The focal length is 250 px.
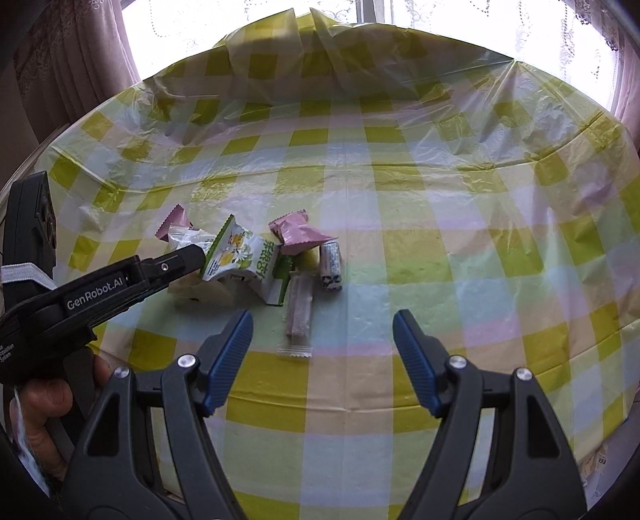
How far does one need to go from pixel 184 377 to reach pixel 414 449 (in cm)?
14.1

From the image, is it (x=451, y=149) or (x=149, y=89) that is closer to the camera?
(x=451, y=149)

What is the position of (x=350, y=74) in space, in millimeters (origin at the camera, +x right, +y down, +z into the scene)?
(51, -325, 371)

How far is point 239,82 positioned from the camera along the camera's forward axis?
1.248ft

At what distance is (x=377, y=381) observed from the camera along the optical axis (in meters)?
0.142

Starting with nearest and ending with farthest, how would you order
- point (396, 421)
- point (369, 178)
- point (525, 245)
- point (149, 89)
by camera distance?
point (396, 421) < point (525, 245) < point (369, 178) < point (149, 89)

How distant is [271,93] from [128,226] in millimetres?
349

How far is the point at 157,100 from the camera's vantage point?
36.5 cm

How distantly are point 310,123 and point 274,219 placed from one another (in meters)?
0.227

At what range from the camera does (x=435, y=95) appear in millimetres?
343

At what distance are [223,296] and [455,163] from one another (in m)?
0.305

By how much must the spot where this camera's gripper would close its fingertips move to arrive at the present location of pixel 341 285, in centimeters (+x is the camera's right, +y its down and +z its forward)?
(1.2, -1.0, 5.4)

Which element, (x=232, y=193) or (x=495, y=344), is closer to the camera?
(x=495, y=344)

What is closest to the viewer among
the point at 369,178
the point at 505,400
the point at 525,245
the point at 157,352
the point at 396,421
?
the point at 505,400

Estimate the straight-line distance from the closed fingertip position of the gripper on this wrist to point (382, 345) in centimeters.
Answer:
5.6

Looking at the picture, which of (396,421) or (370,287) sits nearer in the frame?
(396,421)

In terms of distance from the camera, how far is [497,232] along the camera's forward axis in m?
0.202

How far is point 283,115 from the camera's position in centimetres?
40.2

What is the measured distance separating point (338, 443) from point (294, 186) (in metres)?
0.247

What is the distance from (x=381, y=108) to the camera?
37.9 centimetres

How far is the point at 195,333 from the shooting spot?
17.3cm

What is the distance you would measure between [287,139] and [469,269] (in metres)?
0.306

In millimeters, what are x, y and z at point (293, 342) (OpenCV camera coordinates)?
(-21, 65, 164)

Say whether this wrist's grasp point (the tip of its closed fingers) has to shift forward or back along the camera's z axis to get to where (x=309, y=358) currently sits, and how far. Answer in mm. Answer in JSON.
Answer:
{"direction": "forward", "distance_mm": 27}

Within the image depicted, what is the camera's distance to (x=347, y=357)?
0.154 meters

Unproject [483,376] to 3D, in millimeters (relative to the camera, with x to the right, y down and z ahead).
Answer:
(56, 44, 64)

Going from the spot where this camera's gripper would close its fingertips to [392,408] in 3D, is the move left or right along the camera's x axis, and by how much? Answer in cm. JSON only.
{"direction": "right", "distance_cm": 4.3}
